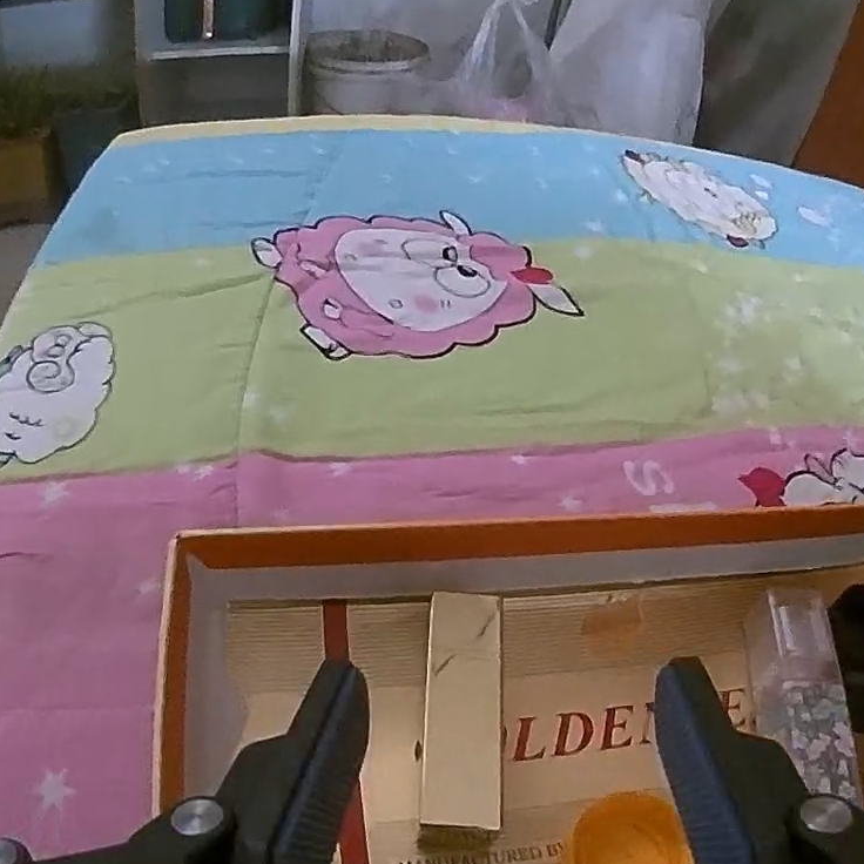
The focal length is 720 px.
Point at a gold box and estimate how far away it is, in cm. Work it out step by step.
Location: (463, 715)
Endpoints: (423, 714), (503, 716)
Apparent size = √((503 − 423)² + (716 − 714)²) = 80 px
Real size ≈ 1.8 cm
Depth = focal length × real size ÷ apparent size = 720 × 1.8 ÷ 80 = 16.2 cm
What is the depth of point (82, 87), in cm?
123.4
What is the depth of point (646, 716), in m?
0.181
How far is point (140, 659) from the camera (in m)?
0.165
